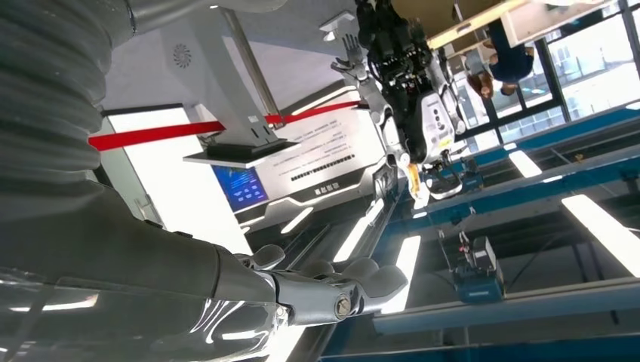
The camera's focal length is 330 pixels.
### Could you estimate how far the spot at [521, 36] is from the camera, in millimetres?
2404 millimetres

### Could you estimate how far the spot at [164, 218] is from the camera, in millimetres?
3039 millimetres

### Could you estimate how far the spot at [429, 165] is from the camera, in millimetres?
2075 millimetres

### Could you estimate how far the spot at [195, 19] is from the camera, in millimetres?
1340 millimetres

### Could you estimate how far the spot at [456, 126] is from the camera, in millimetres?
2068 millimetres

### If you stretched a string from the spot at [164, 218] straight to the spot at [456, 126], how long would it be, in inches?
103.1 inches

